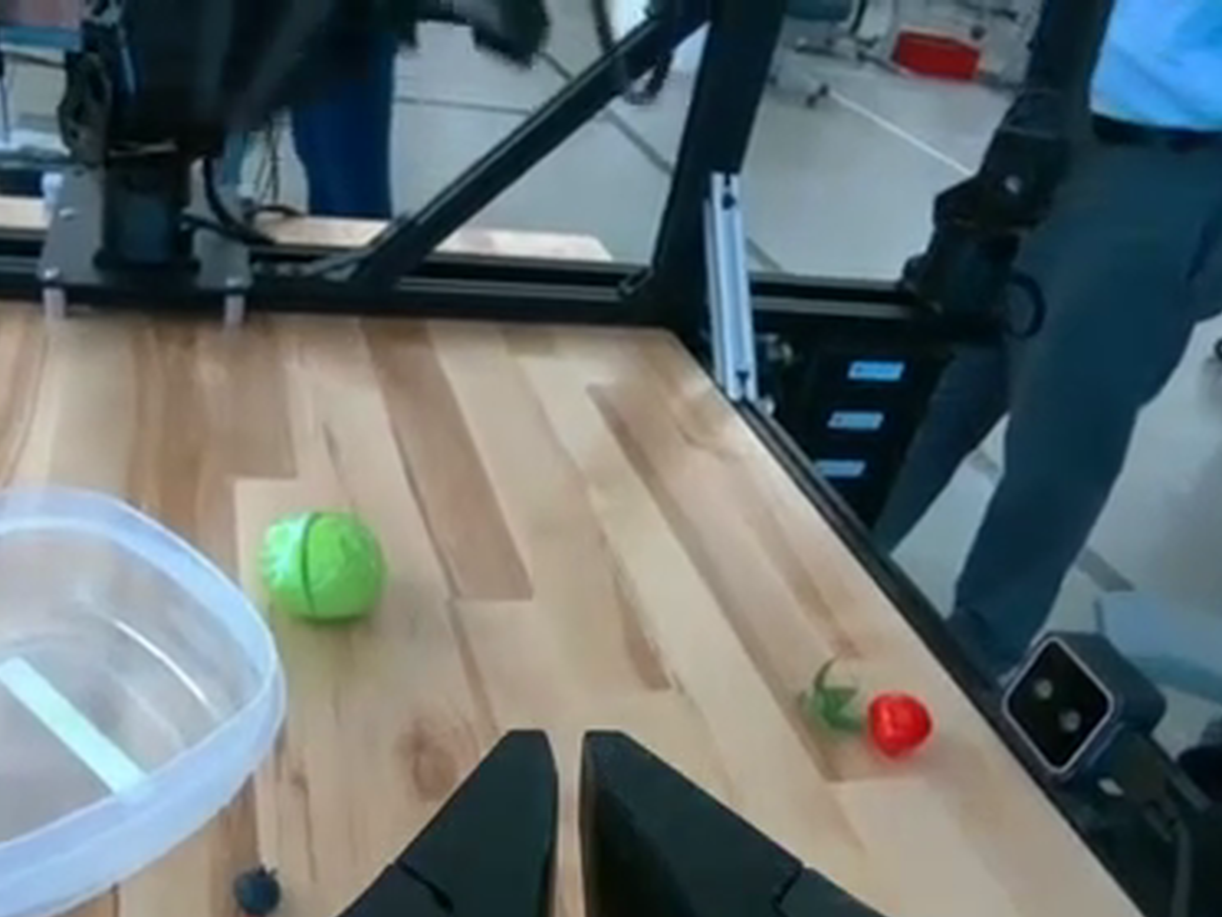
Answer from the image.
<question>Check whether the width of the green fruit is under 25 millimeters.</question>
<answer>No</answer>
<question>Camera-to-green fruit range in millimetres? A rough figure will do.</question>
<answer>441</answer>
